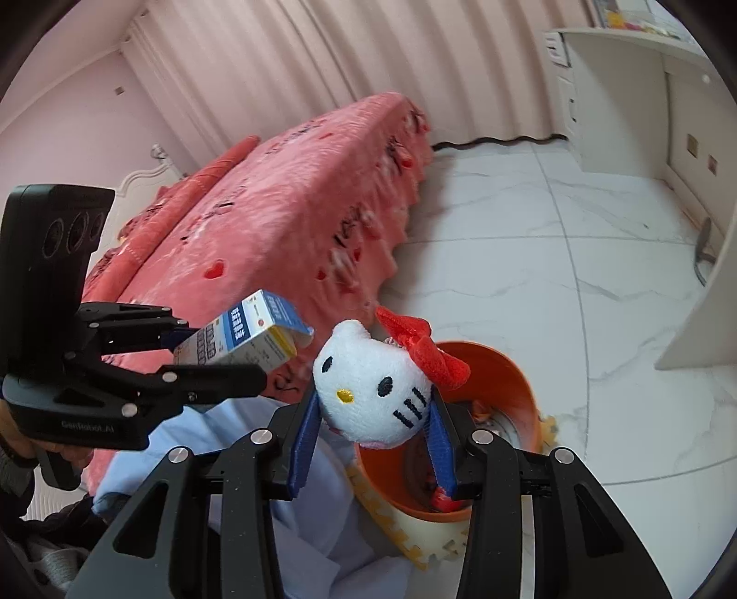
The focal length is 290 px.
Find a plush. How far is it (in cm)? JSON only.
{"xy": [372, 385], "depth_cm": 10.3}
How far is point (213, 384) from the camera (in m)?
0.117
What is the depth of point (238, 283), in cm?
43.9
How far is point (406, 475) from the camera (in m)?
0.489
